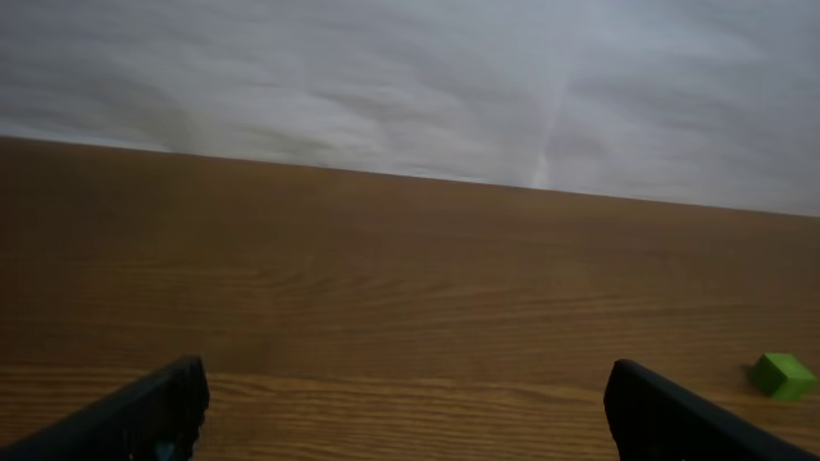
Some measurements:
Q: Which way is the green cube from the fingertips, left or right, and how far? (in centimeters) Format: JSON Count right as positive.
A: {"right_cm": 29.9}
Q: fingertips to the green cube, forward component along the gripper's axis only? (in centimeters) Format: JSON
A: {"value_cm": 19.7}
